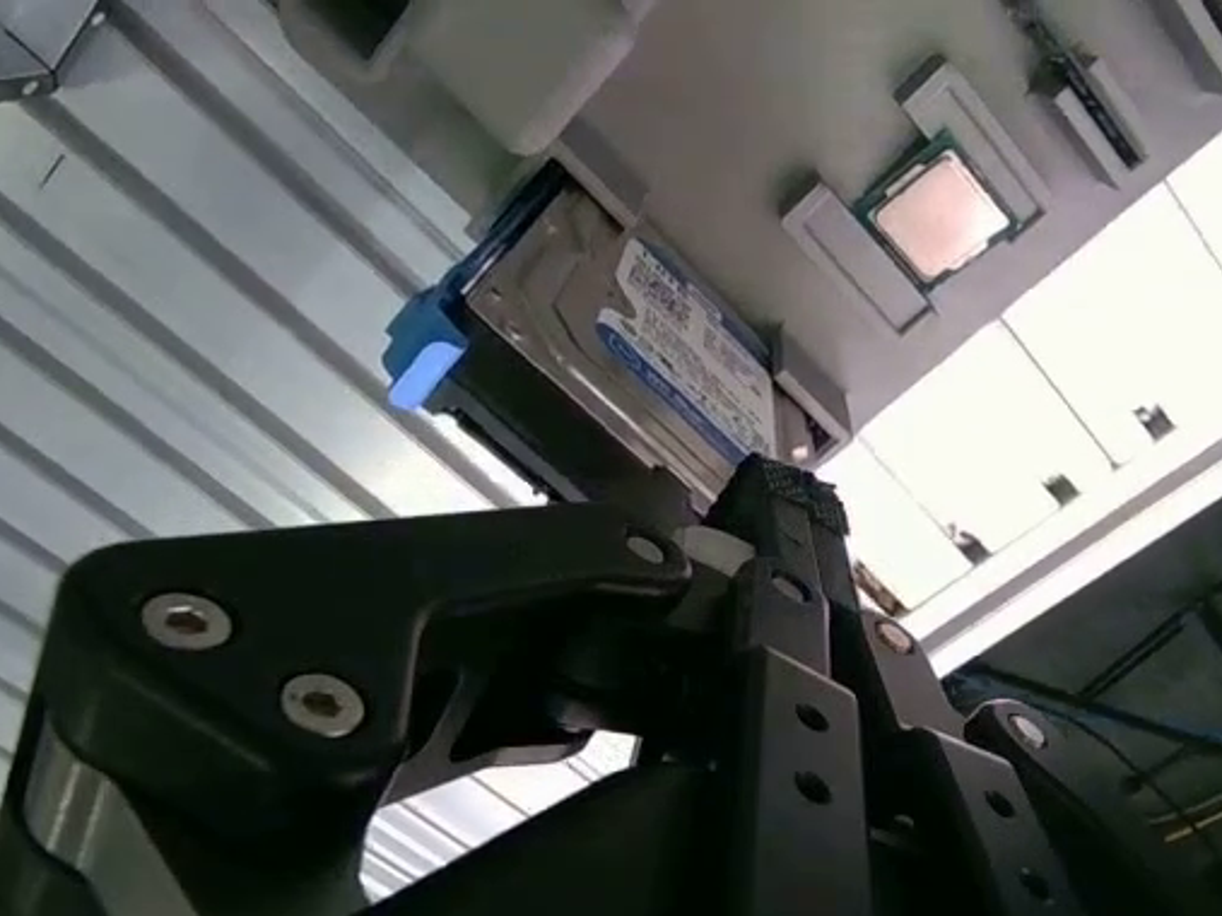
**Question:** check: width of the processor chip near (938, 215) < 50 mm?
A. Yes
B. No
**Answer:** A

